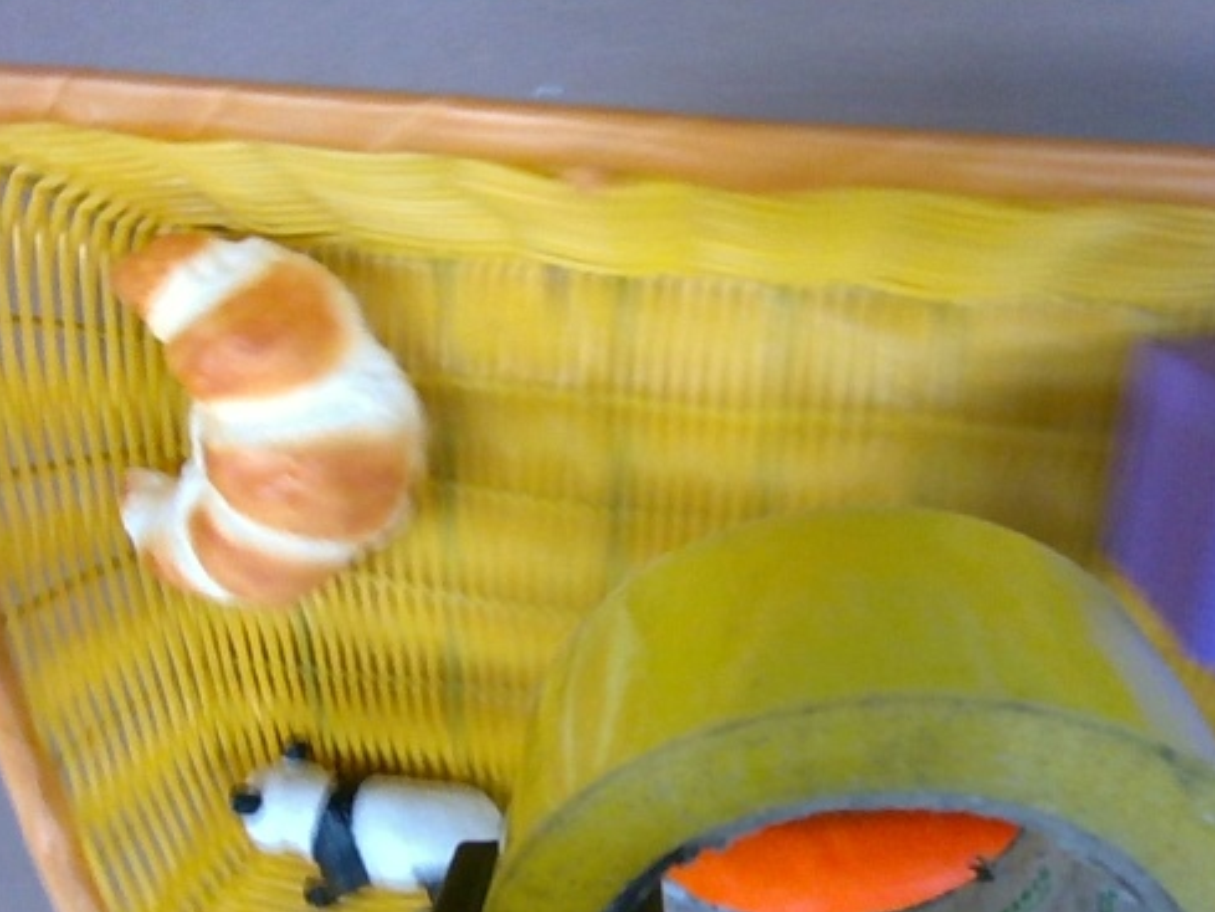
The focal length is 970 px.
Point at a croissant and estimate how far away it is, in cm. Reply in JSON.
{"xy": [304, 423], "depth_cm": 22.4}
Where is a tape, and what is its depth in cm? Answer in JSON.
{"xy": [796, 667], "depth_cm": 10.5}
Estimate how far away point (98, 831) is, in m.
0.293
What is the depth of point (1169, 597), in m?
0.225
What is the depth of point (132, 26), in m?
0.237
